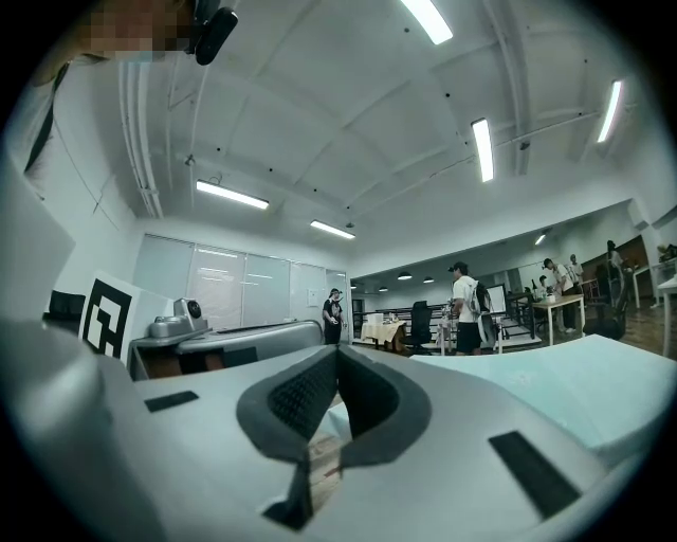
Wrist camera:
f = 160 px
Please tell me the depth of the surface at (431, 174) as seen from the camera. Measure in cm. About 282 centimetres
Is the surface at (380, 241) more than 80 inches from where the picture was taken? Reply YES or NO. YES
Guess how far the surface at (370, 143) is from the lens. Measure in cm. About 227 centimetres
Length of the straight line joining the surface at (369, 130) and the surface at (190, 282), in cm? About 402 centimetres
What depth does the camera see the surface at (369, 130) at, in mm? About 2035 millimetres
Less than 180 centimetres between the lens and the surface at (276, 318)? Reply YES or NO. NO
